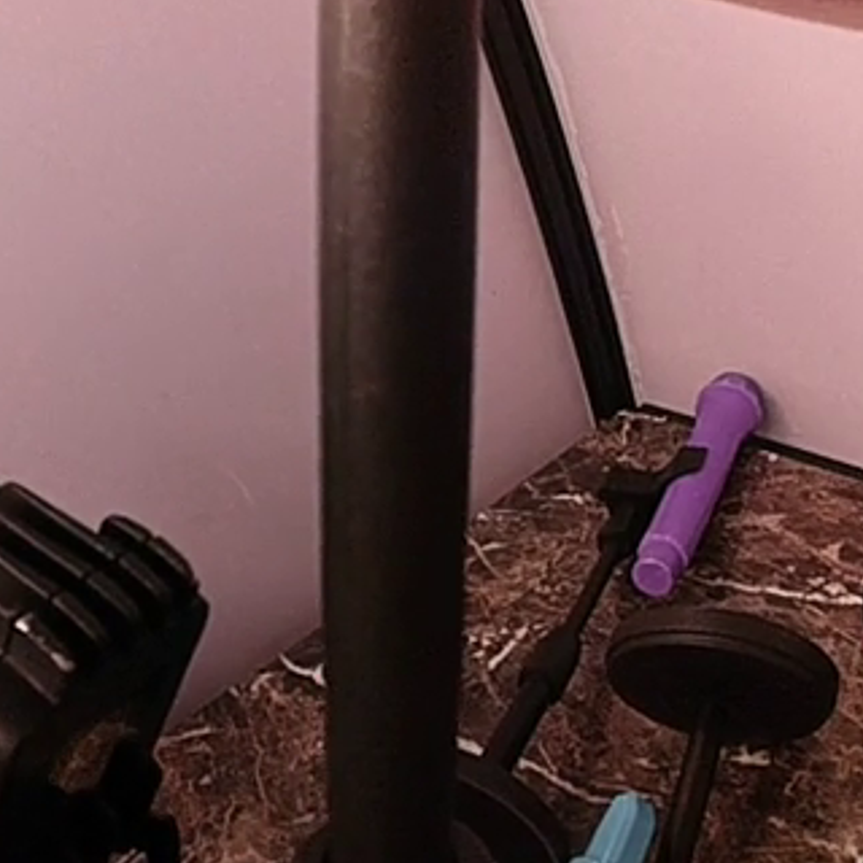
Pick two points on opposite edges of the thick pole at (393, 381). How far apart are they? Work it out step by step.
True size ≈ 1.1 cm
Edges: (322, 381), (470, 381)
Size in the image = 470 - 322 = 148 px
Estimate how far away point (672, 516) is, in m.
0.526
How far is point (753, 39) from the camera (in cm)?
47.8
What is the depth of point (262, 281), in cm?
60.6
